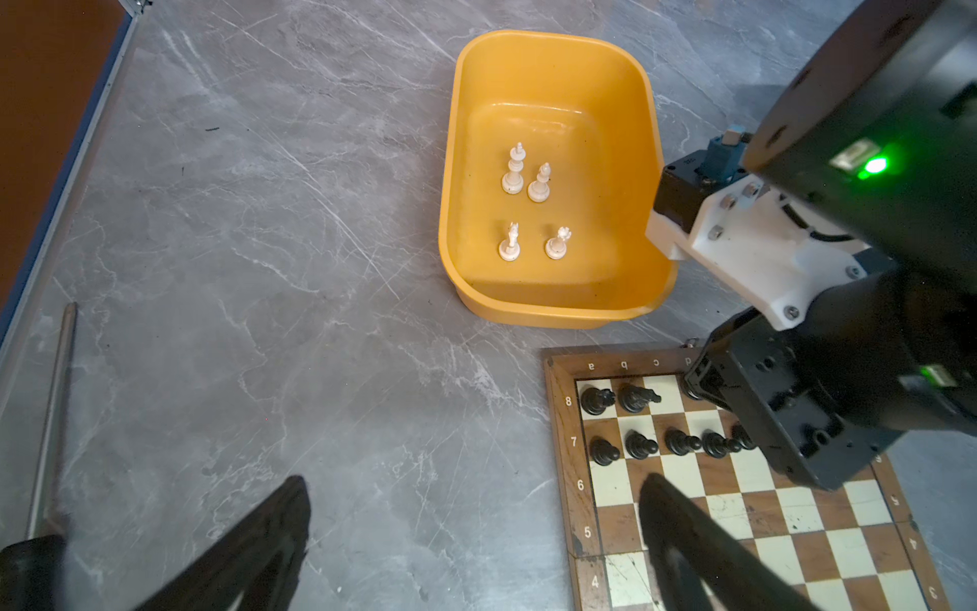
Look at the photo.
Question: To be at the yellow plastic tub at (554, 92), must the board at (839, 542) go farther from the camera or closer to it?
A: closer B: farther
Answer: B

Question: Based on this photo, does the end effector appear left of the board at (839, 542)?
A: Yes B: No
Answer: A

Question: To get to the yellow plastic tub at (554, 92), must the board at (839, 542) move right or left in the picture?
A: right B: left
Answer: B

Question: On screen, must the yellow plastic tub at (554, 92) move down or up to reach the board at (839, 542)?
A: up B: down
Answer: B

